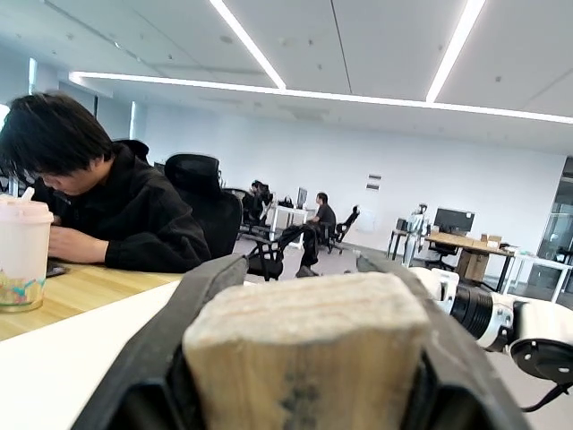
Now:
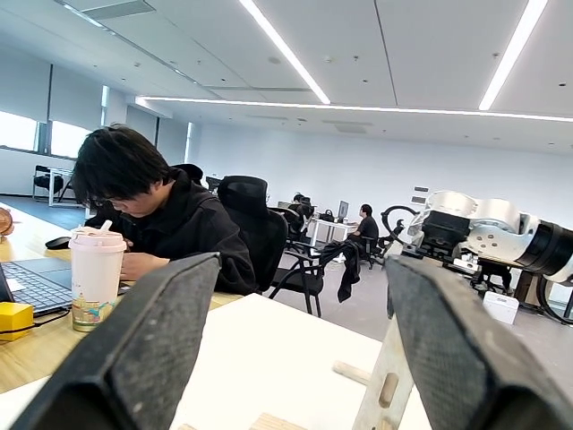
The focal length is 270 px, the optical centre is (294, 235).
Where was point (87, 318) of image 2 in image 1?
[11, 297]
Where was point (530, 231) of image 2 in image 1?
moved
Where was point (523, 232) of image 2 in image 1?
moved
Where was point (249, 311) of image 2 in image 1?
hidden
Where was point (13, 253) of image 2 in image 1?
out of view
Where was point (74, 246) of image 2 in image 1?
out of view
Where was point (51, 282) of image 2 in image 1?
out of view
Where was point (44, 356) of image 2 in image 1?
out of view
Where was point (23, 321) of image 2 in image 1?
out of view
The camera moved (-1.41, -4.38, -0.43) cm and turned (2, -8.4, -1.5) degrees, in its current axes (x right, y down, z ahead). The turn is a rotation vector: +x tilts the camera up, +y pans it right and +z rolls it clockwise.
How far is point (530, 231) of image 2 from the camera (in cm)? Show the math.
In image 1: it moved, so can't triangulate
Estimated depth: about 31.7 cm
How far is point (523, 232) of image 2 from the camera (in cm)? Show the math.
In image 1: it moved, so can't triangulate
Estimated depth: about 32.0 cm
